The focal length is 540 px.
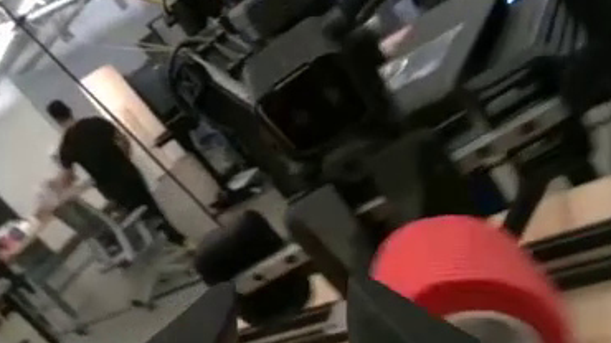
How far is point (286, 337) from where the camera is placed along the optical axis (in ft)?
2.639

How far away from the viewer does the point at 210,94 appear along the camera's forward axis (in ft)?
1.895

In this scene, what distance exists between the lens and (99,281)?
3.964 meters

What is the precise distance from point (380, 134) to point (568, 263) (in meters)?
0.437

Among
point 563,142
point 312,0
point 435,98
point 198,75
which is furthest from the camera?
point 435,98

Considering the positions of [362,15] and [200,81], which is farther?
[200,81]

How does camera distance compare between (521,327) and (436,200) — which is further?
(436,200)

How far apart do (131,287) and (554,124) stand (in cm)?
423.7

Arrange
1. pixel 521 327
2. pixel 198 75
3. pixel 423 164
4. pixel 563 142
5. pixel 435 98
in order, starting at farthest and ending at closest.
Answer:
pixel 435 98 > pixel 198 75 > pixel 563 142 > pixel 423 164 > pixel 521 327

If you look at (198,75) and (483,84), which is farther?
(198,75)

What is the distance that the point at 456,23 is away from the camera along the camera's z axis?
119.3 centimetres

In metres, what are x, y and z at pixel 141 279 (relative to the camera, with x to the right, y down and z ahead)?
(-1.335, 0.876, 4.169)

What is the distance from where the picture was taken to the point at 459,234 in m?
0.164

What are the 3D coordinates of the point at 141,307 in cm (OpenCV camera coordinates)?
(-127.3, 105.3, 395.9)

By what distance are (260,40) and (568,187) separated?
1.862 feet

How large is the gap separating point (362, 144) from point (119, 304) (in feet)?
13.752

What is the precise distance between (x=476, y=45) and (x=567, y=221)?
0.479 m

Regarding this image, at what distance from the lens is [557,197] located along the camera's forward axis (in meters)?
0.726

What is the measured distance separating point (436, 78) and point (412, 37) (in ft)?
1.231

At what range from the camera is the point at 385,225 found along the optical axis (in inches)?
9.65

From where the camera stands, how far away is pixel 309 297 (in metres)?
0.284

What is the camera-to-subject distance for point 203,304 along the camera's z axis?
8.8 centimetres

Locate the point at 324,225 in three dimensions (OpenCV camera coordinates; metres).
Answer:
(0.008, 0.024, 0.233)
